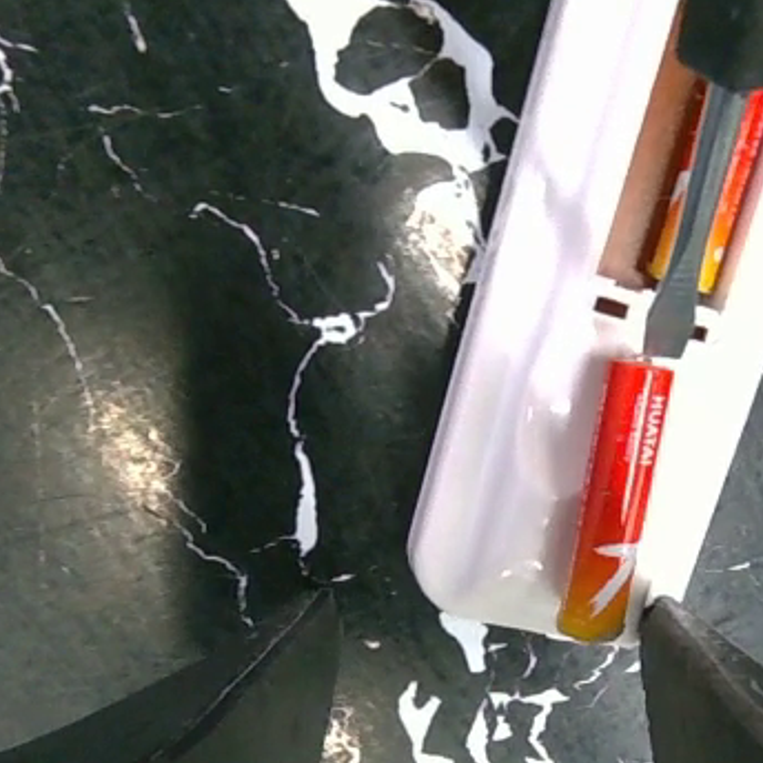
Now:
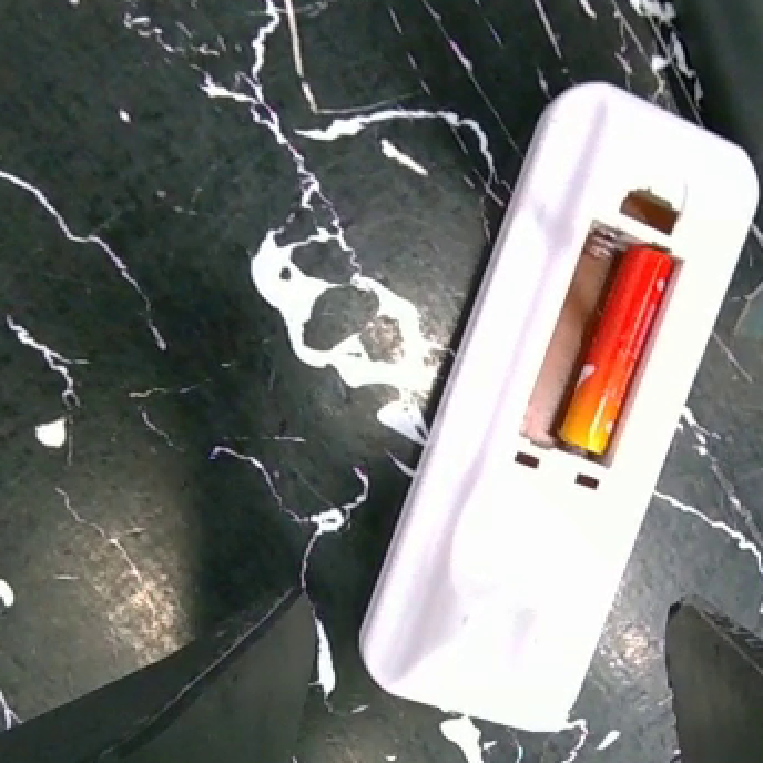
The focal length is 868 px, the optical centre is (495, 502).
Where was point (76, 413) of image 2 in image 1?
[12, 120]
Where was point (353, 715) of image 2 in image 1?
[334, 584]
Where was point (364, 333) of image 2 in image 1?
[417, 80]
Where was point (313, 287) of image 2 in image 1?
[358, 0]
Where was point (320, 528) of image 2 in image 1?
[323, 337]
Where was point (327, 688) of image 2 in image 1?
[305, 546]
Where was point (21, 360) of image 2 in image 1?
out of view
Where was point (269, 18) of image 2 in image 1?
out of view
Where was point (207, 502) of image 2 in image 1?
[178, 276]
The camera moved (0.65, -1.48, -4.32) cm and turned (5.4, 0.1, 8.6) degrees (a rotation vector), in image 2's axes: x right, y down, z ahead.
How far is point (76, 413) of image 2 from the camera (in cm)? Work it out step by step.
In image 1: (12, 120)
Lens distortion: too large to triangulate
Depth ≈ 17.3 cm
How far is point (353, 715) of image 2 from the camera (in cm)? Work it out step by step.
In image 1: (334, 584)
Lens distortion: small
Corrected for the turn = (334, 584) rotated by (-5.4, -0.1, -8.6) degrees = (351, 691)
Disparity in y = 691 - 715 = -24 px
Pixels from centre = 691 - 502 = 189 px
Depth = (focal length × move down - pixels from centre × move ahead) / disparity = (868 × (-1.48) - 189 × (-4.32)) / (-24) = (-1284.64 - (-816.48)) / (-24) = -468.16 / (-24) = 19.5 cm
